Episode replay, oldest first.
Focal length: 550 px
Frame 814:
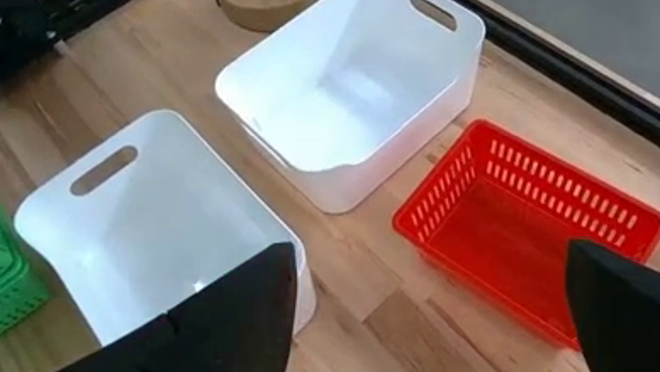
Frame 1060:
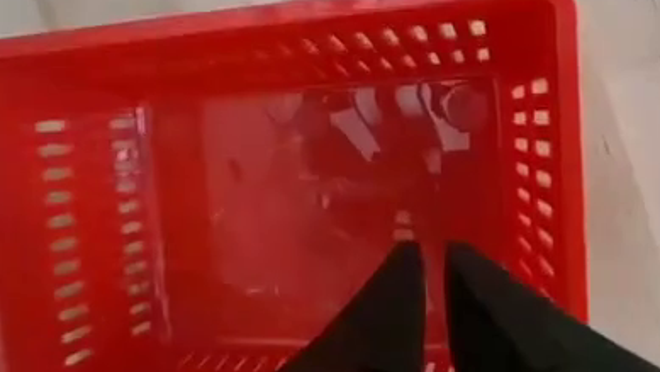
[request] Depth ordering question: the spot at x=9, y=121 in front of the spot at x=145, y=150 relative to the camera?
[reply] Yes.
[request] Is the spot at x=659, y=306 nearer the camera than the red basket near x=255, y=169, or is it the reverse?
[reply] Going with the spot at x=659, y=306.
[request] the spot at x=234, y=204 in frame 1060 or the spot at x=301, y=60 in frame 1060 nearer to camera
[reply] The spot at x=301, y=60 in frame 1060 is in front.
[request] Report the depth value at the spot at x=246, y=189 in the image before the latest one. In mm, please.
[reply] 390 mm.
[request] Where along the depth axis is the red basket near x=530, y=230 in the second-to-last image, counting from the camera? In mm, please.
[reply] About 417 mm.
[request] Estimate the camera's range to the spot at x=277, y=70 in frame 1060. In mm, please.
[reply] It's about 165 mm away.
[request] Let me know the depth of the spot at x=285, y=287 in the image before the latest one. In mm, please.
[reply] The spot at x=285, y=287 in the image before the latest one sits about 96 mm away.
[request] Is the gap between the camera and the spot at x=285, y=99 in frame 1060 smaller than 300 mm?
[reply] Yes.
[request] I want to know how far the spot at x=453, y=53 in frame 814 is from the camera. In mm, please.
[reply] 476 mm, roughly.
